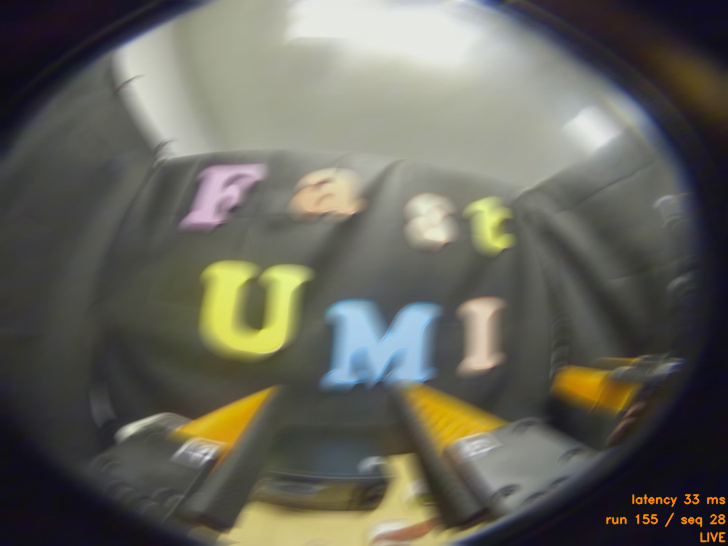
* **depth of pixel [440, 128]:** 187 centimeters
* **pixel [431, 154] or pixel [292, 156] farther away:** pixel [431, 154]
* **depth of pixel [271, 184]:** 86 centimeters
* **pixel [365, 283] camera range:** 80 centimeters
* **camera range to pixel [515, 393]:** 76 centimeters
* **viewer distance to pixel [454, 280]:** 86 centimeters
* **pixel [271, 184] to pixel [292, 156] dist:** 20 centimeters
